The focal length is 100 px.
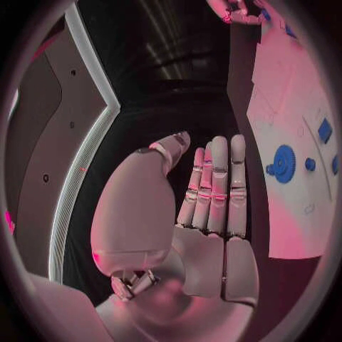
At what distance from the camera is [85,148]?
97.0cm

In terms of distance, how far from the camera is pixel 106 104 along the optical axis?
1.189 m

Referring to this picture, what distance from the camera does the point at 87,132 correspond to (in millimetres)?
1020

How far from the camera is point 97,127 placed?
1105mm

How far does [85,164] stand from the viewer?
0.941m

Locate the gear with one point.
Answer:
[284,164]

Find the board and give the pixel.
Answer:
(293, 214)

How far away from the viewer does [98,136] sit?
3.615ft
